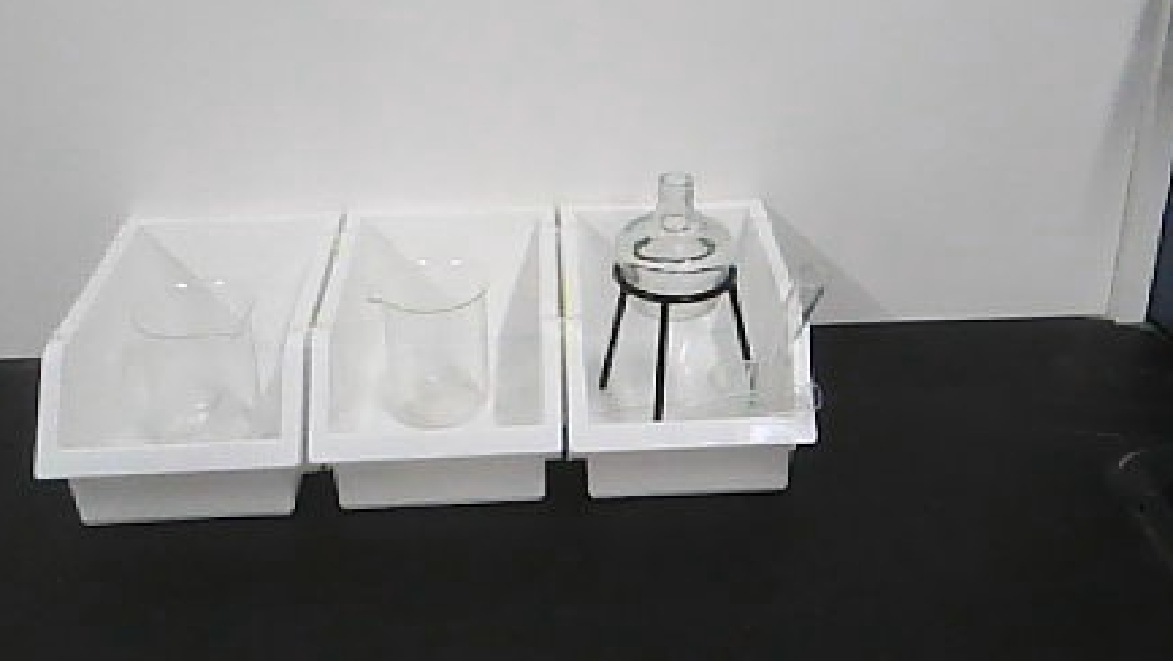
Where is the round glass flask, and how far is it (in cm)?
(675, 266), 87.5 cm
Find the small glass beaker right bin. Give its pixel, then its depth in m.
(781, 367), 0.840 m
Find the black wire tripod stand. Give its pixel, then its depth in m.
(665, 302), 0.871 m
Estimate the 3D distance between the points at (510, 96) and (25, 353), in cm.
42.6
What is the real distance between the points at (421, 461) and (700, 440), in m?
0.172
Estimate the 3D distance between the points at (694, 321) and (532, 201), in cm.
15.8
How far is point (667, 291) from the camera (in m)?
0.874
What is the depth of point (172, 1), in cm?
92.2
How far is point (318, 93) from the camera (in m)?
0.950
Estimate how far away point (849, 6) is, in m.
0.956
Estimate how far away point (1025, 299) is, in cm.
106.7
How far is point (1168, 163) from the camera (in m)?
1.013
